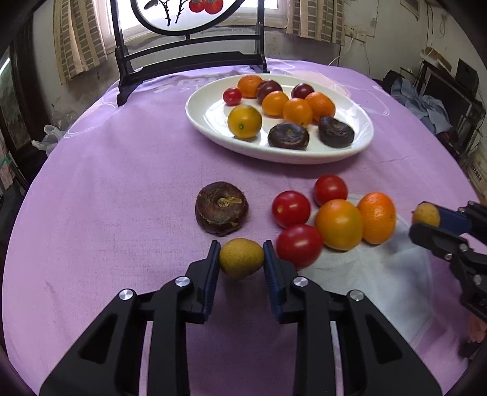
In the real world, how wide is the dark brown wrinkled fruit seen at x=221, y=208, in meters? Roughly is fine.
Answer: 0.04 m
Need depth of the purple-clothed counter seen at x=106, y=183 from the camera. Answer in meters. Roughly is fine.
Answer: 0.17 m
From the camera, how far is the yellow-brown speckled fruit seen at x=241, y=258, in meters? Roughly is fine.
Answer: 0.10 m
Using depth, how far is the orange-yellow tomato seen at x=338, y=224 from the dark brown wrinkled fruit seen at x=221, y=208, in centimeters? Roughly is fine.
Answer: 8 cm
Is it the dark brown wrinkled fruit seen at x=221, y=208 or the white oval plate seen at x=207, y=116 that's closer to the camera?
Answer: the dark brown wrinkled fruit
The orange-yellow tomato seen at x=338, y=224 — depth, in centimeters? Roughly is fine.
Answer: 12 cm
